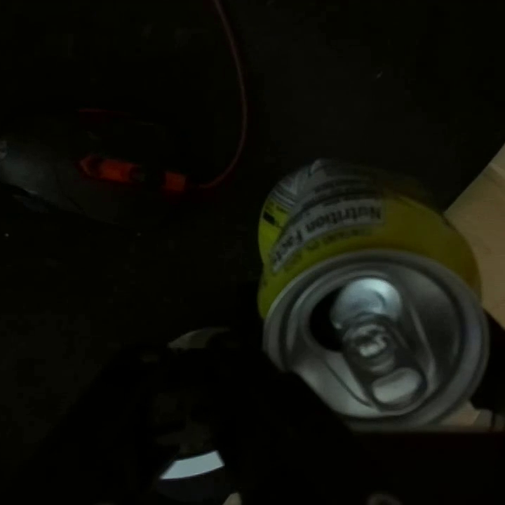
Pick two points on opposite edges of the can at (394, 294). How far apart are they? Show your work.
Physical size ≈ 5.5 cm
Endpoints: (257, 294), (480, 294)
Apparent size = 480 - 257 = 223 px
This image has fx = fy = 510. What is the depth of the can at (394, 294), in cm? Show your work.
Depth = focal length * physical size / apparent size = 510 * 5.5 / 223 = 12.6 cm
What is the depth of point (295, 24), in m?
0.31
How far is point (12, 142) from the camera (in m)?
0.28
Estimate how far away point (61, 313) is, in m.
0.32
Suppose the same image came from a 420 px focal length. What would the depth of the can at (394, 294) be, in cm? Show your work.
Depth = focal length * physical size / apparent size = 420 * 5.5 / 223 = 10.4 cm
